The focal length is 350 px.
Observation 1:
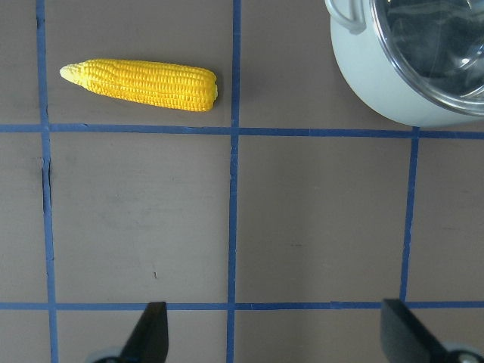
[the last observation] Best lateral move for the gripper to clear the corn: right.
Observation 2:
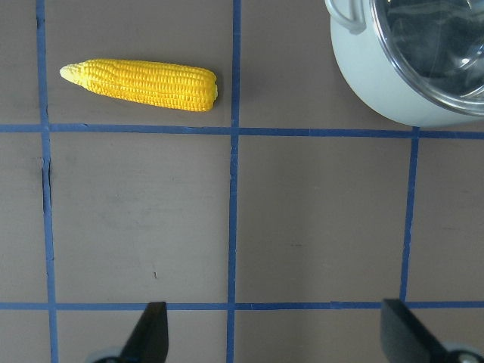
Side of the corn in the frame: left.
